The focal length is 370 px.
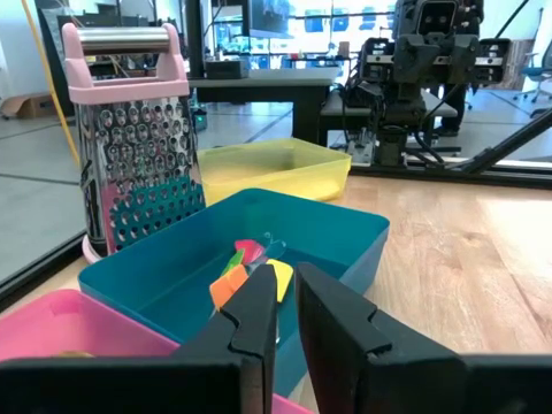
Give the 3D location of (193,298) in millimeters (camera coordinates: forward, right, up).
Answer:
(371, -84, -93)

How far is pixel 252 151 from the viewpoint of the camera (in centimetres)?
73.3

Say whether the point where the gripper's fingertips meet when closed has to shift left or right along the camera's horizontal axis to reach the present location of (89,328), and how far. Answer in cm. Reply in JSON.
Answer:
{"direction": "left", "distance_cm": 14.4}

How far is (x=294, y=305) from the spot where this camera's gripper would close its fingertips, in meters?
0.267

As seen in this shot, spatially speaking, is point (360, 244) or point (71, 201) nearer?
point (360, 244)

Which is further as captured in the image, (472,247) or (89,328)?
(472,247)

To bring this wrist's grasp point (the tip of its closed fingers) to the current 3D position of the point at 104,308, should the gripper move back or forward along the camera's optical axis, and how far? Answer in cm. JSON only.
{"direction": "forward", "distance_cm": 14.4}

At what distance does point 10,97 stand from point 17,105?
0.397ft

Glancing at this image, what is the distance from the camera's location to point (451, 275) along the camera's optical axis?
41.6cm

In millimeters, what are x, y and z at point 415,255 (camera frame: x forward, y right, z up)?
(455, 164, -58)

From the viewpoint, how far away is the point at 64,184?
285.0 centimetres

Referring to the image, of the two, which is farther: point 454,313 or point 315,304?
point 454,313

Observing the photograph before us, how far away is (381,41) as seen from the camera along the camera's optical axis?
0.527 meters

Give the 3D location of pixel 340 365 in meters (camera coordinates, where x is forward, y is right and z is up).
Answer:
(0.069, 0.012, -0.029)

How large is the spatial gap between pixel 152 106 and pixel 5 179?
11.059 feet

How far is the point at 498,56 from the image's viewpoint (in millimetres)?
510

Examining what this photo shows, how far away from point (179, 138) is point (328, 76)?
76.5 cm

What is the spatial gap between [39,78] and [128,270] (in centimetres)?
581.6

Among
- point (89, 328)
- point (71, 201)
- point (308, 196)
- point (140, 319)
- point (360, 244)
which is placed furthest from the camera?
point (71, 201)

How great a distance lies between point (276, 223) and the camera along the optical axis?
1.533ft

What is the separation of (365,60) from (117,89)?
350 millimetres

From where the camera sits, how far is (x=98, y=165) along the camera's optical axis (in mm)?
349

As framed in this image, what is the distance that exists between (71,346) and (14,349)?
1.56 inches

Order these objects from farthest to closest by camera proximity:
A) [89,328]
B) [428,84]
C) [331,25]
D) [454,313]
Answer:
[331,25] > [428,84] > [454,313] > [89,328]

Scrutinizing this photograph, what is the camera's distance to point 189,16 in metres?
1.103

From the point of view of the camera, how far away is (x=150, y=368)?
3.4 cm

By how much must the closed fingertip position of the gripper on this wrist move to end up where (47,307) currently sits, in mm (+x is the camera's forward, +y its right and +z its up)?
(155, -173, -56)
